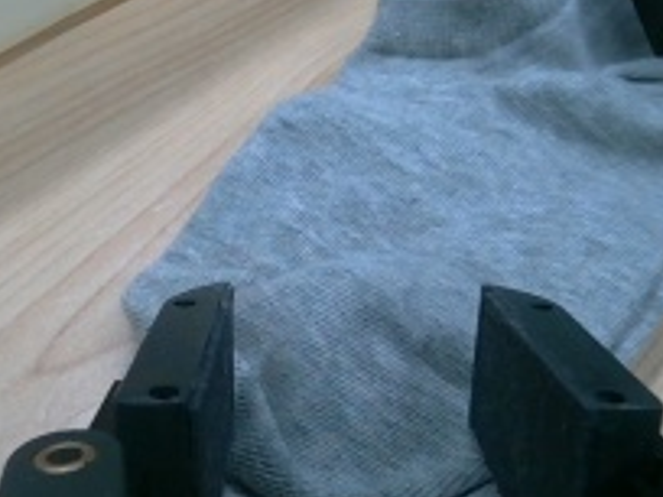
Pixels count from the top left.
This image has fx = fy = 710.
(1) Measure the straight-line distance from the surface at (180, 345) to the surface at (242, 203).
A: 4.6 inches
B: 9.9 inches
C: 2.1 inches
D: 21.3 inches
Solution: C: 2.1 inches
(2) What's the distance from my viewpoint to the surface at (355, 453)?
A: 1.8 inches
B: 3.7 inches
Solution: B: 3.7 inches
(3) Tell me the distance between the surface at (359, 66) and the surface at (261, 225).
A: 0.6 inches
B: 0.3 inches
C: 1.3 inches
D: 2.6 inches
Solution: D: 2.6 inches
(4) Estimate how far from the lens the surface at (196, 225) is.
A: 18.4 inches
B: 9.6 inches
C: 2.6 inches
D: 5.0 inches
Solution: D: 5.0 inches
